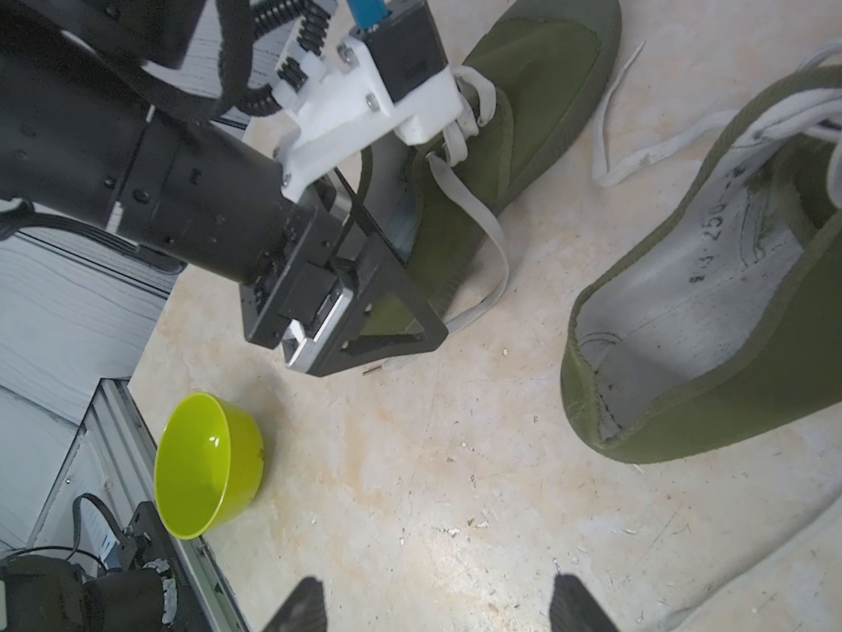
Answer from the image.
In the direction the gripper is pointing, how far off is the lime bowl at x=209, y=464?
a) 6 inches b) 2 inches c) 3 inches d) 10 inches
Answer:
d
Left or right: where is the lime bowl at x=209, y=464 relative to the jaws?
a) left b) right
Answer:
a
